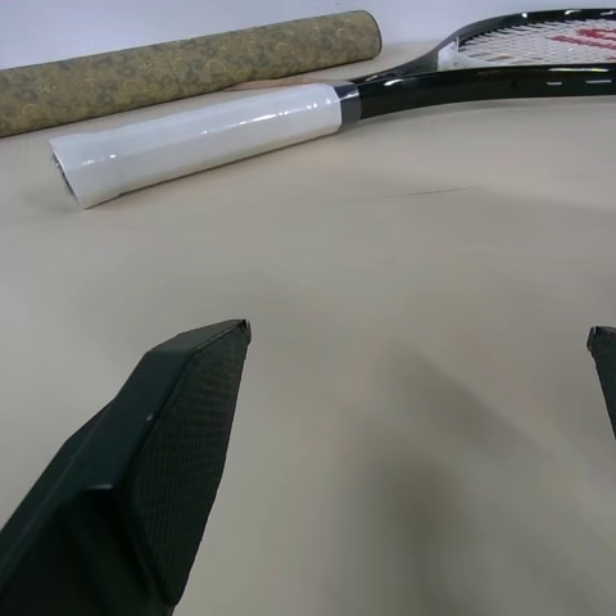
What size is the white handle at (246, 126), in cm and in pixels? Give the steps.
Actual size ≈ 16.1 cm
Edges: (60, 175), (358, 98)
Apparent size = √((358 − 60)² + (175 − 98)²) = 308 px
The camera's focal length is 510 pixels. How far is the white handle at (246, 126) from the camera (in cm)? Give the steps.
Distance from the camera = focal length × actual size / apparent size = 510 × 16.1 / 308 = 26.7 cm
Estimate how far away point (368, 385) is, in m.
0.148
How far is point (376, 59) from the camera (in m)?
0.480
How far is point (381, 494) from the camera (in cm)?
11.8
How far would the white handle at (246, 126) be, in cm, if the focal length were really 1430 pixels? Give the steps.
Distance from the camera = focal length × actual size / apparent size = 1430 × 16.1 / 308 = 74.8 cm
